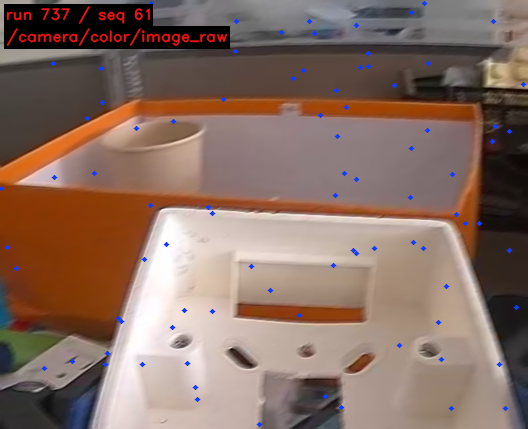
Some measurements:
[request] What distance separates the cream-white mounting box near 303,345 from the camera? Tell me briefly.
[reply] Depth: 14.4 cm.
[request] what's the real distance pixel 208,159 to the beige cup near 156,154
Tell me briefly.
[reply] About 10.3 cm apart.
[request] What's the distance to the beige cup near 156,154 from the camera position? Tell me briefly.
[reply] Around 39.1 cm.
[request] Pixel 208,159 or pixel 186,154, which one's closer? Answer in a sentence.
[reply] Pixel 186,154 sits closer.
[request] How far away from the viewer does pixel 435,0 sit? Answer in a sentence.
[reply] I'd estimate 49.9 cm.
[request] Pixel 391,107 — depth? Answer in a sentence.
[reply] That's 42.3 cm.
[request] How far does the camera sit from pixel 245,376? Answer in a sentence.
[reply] Its depth is about 13.0 cm.
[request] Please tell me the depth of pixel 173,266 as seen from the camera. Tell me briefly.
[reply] Somewhere near 14.5 cm.
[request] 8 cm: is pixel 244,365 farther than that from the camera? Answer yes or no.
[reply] yes
